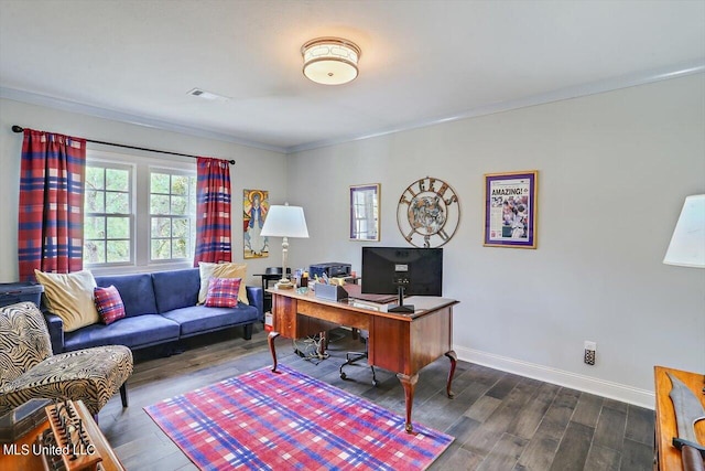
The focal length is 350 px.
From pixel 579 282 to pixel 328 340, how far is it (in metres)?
2.60

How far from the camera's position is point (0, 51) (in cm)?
237

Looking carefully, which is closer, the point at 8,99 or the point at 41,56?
the point at 41,56

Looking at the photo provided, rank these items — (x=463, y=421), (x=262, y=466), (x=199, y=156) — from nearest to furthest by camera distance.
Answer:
1. (x=262, y=466)
2. (x=463, y=421)
3. (x=199, y=156)

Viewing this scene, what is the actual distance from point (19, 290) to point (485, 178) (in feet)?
13.3

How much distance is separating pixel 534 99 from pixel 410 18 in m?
1.69

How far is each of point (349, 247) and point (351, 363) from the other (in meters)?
1.58

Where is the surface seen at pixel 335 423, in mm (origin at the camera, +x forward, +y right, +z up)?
(2365, -115, -1260)

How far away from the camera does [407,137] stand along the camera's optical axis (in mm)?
3941

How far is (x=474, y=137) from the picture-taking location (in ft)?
11.3

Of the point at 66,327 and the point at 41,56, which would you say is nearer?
the point at 41,56

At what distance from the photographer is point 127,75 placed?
2.73 m

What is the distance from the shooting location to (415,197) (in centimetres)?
387

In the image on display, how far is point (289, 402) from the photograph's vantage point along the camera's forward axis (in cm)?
264

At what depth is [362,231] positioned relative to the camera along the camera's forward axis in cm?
438

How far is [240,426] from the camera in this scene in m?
2.31

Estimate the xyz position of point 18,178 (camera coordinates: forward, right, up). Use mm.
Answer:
(3164, -3010, 516)

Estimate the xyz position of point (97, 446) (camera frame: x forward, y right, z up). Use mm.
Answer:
(1114, -809, -667)

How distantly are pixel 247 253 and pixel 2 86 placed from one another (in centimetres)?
285

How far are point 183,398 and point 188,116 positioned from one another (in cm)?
279

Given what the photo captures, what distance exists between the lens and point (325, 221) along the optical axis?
4844 mm

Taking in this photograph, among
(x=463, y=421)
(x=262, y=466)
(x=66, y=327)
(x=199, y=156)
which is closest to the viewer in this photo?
(x=262, y=466)

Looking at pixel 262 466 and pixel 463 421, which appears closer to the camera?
pixel 262 466
